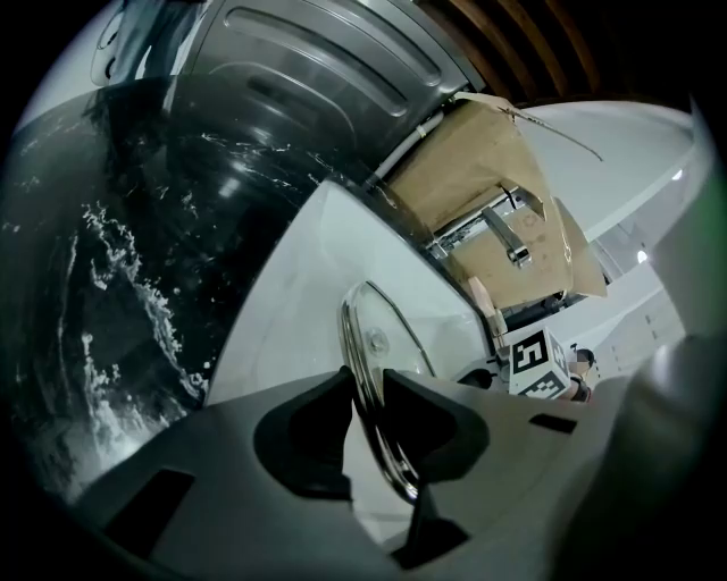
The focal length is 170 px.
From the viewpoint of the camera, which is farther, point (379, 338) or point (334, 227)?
point (379, 338)

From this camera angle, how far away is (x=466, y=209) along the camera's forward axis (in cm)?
26.4

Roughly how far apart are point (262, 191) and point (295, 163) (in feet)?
0.185

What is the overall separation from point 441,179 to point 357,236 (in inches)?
7.94

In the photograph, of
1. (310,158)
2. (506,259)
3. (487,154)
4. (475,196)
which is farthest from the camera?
(506,259)

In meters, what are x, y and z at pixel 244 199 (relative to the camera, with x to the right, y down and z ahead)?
(-0.065, -0.048, 0.075)

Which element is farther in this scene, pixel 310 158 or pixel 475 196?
pixel 475 196

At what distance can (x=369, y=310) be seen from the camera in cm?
32.4

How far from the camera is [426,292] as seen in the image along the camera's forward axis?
0.319 meters

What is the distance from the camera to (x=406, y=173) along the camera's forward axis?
35.0cm

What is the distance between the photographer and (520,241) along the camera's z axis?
165 mm

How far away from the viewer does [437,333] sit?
38.6 cm

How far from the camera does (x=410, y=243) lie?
236 mm

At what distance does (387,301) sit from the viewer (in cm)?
33.2

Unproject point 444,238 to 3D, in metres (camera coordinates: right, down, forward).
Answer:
(0.140, -0.088, 0.280)

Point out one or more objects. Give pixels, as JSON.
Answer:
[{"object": "glass pot lid", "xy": [370, 326]}]

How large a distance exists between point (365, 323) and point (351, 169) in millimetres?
246

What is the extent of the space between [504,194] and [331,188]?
0.264 meters
